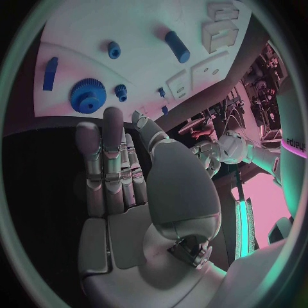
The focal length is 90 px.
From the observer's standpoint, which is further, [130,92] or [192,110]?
[192,110]

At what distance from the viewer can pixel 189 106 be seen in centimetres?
38.6

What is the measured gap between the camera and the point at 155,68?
0.423 ft

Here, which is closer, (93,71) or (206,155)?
(93,71)

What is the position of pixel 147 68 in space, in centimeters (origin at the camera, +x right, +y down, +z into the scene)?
(-0.8, -11.9, 12.3)

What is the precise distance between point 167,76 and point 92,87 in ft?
0.480

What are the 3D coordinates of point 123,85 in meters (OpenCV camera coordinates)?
(-0.050, -0.100, 0.135)

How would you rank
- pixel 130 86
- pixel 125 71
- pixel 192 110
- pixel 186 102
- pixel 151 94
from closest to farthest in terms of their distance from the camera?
pixel 125 71 → pixel 130 86 → pixel 151 94 → pixel 186 102 → pixel 192 110

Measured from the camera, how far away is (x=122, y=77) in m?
0.119

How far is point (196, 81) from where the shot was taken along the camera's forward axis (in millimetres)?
193

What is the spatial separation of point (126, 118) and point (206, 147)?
346mm

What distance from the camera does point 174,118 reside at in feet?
1.570

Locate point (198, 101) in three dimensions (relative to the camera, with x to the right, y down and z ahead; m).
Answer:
(0.231, -0.209, 0.367)

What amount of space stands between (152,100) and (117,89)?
0.384 ft

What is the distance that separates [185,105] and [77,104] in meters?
0.400

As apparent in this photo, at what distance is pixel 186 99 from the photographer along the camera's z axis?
30.6cm

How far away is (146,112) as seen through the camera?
0.891ft

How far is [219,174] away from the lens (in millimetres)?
2408

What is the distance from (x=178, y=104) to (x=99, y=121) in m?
0.295

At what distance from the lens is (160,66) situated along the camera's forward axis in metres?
0.126

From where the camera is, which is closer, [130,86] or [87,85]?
[87,85]

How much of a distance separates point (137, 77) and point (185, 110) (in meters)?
0.364

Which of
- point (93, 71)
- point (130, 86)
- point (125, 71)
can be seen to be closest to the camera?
point (93, 71)
